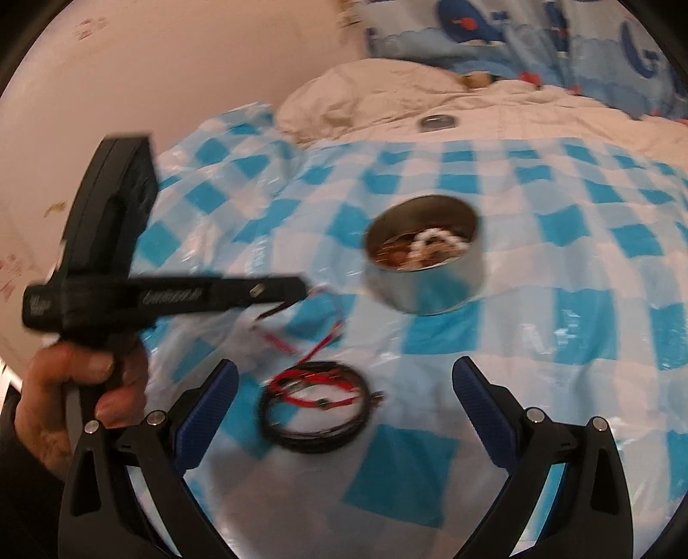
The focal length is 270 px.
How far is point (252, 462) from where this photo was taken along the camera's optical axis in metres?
0.135

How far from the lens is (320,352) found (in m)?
0.209

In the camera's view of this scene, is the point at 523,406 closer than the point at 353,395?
Yes

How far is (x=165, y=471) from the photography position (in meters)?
0.040

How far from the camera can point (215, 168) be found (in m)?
0.387

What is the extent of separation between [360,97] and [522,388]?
87.3cm

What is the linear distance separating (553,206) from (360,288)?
224 mm

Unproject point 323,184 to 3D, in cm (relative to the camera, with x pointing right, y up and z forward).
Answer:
(-3.1, 14.6, 35.1)

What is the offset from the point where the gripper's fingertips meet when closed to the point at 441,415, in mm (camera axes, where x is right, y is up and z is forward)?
(55, -37, 4)

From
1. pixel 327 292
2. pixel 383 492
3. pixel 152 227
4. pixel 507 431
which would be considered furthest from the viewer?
pixel 152 227

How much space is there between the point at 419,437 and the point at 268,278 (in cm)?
13.0

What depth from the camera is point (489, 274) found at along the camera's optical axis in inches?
7.69

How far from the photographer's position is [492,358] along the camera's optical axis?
0.464ft

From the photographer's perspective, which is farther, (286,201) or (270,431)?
(286,201)

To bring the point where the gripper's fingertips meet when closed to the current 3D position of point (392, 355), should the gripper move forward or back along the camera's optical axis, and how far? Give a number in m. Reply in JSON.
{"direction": "forward", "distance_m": 0.053}

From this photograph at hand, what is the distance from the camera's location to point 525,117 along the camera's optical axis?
42.9cm

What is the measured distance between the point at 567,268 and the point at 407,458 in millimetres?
179

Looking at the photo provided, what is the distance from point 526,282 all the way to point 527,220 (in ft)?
0.296

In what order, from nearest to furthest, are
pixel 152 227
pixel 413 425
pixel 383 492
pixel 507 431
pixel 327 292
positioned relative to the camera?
1. pixel 507 431
2. pixel 383 492
3. pixel 413 425
4. pixel 327 292
5. pixel 152 227

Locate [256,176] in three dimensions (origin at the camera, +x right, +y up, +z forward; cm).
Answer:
(-15.9, 19.9, 41.9)

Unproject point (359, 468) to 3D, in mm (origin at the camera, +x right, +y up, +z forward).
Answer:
(8, -102, 126)

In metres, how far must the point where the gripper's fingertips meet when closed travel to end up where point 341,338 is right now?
0.084

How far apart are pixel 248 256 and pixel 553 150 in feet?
1.626

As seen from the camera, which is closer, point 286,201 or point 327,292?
point 327,292

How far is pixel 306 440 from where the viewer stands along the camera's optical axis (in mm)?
139

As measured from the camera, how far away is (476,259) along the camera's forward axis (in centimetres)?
17.2

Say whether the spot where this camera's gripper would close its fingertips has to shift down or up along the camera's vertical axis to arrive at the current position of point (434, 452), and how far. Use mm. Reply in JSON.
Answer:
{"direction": "down", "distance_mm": 52}
